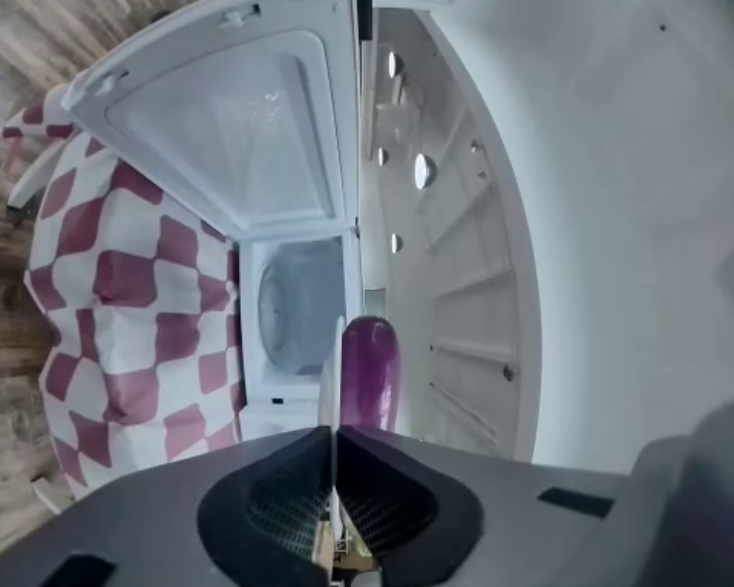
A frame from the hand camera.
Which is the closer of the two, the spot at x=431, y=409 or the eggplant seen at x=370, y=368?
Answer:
the eggplant seen at x=370, y=368
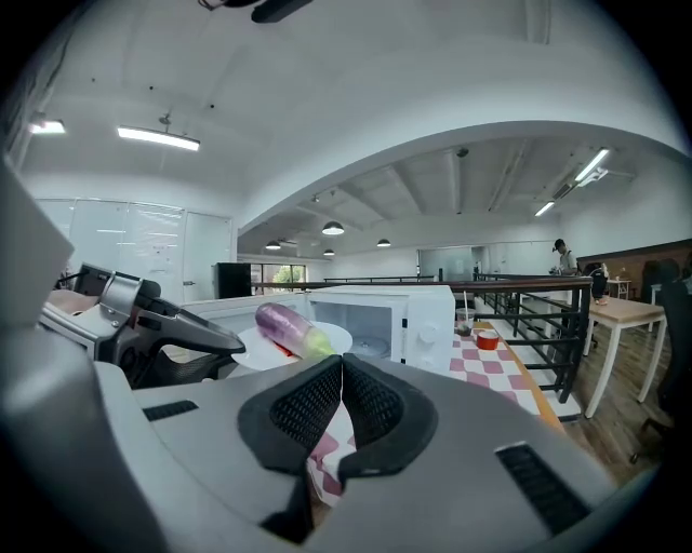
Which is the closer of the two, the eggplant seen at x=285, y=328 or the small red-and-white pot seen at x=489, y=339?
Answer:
the eggplant
